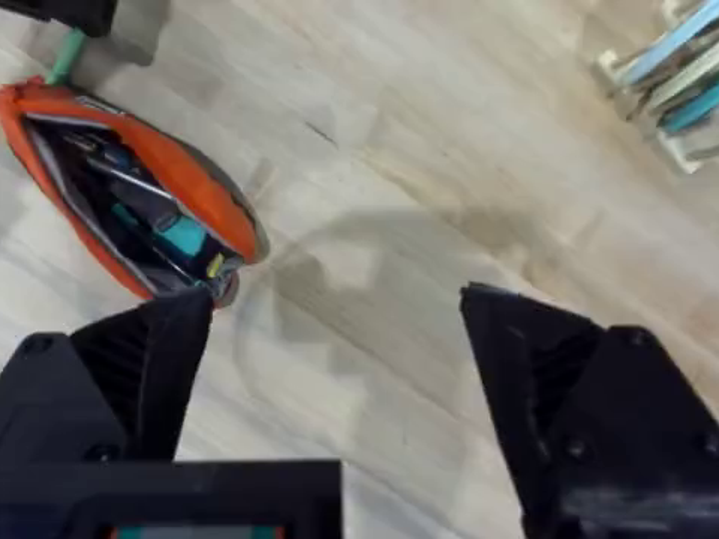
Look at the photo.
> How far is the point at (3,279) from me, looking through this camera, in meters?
0.463
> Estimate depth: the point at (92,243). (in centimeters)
38.1
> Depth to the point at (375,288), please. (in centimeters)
48.5
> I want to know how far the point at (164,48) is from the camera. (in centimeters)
45.6
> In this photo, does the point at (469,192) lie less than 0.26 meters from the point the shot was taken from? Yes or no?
no
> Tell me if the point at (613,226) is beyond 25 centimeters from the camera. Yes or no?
yes
